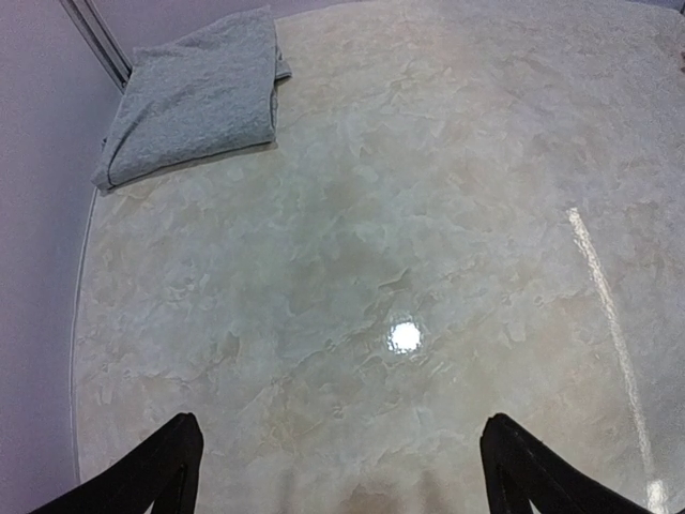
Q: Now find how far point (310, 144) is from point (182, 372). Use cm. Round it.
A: Approximately 24 cm.
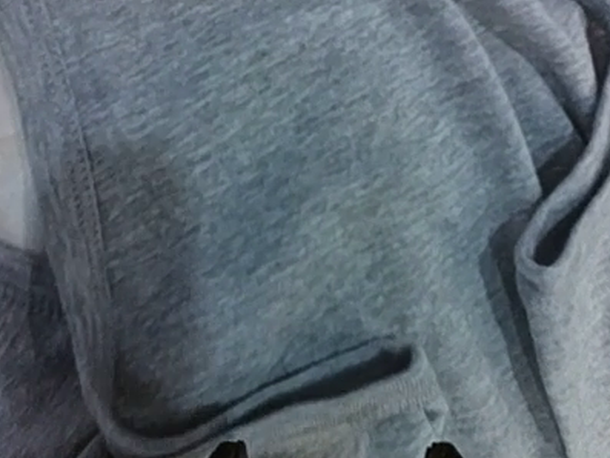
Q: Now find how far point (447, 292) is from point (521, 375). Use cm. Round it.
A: Approximately 4 cm.
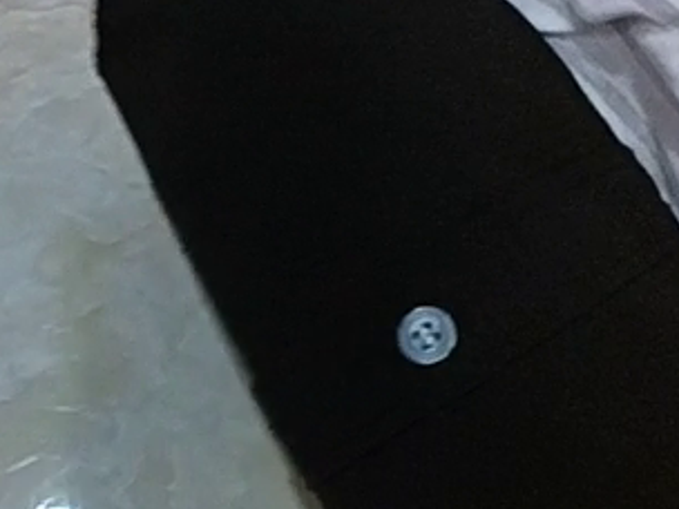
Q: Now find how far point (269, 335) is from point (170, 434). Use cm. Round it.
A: Approximately 10 cm.
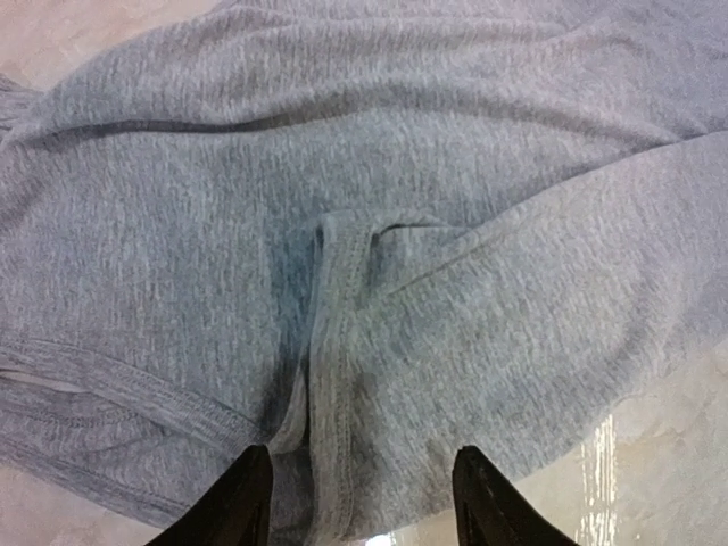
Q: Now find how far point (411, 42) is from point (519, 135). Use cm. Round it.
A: Approximately 6 cm.
